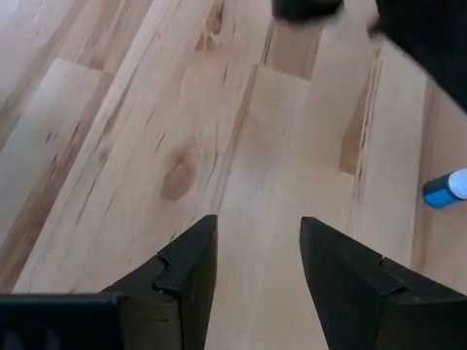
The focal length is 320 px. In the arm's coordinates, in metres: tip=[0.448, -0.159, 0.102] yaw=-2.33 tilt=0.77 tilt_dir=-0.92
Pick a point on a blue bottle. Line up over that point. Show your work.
Blue bottle: at (461, 185)
Going straight down, the gripper lands at: (232, 266)
Gap right in the picture ~ 0.132 m
Gap up in the picture ~ 0.043 m
Picture right, in the arm's axes = (cos(yaw), sin(yaw)) = (cos(-2.33), sin(-2.33)) = (-0.688, -0.725)
Picture up, in the arm's axes = (-sin(yaw), cos(yaw)) = (0.725, -0.688)
Move = gap right * picture right + gap up * picture up = 0.132 * (-0.688, -0.725) + 0.043 * (0.725, -0.688) = (-0.060, -0.125) m
Goal = tip + move = (0.448, -0.159) + (-0.060, -0.125) = (0.388, -0.284) m
Distance to move = sqrt((-0.060)**2 + (-0.125)**2) = 0.139 m
Already lined up (within 0.02 m)? 0.139 >= 0.02, so no
